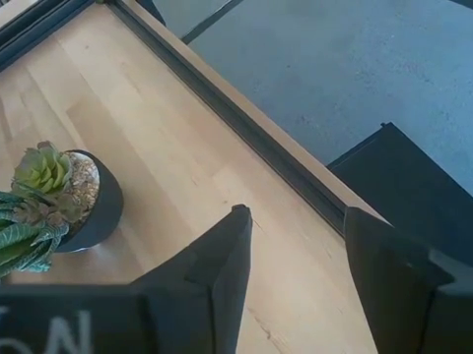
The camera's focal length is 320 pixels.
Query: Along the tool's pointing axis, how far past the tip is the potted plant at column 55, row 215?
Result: 13.9 cm
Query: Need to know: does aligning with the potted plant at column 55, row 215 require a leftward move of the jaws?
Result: yes
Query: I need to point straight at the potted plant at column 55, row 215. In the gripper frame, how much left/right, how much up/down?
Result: 18.7 cm left, then 6.8 cm down
